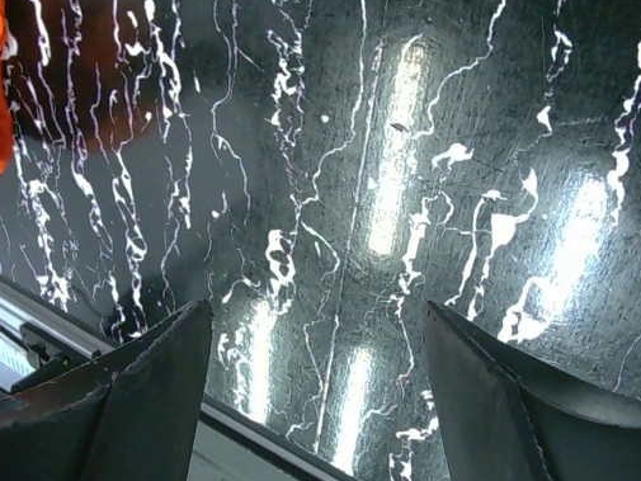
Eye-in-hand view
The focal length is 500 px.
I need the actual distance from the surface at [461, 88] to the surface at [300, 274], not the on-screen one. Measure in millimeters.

171 millimeters

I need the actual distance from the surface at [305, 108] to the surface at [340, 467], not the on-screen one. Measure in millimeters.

297 millimeters

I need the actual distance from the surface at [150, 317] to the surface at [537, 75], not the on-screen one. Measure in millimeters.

393 millimeters

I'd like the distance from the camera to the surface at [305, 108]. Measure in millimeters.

307 millimeters

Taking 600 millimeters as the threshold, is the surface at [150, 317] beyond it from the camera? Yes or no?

No

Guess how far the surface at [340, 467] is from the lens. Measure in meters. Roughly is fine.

0.42 meters

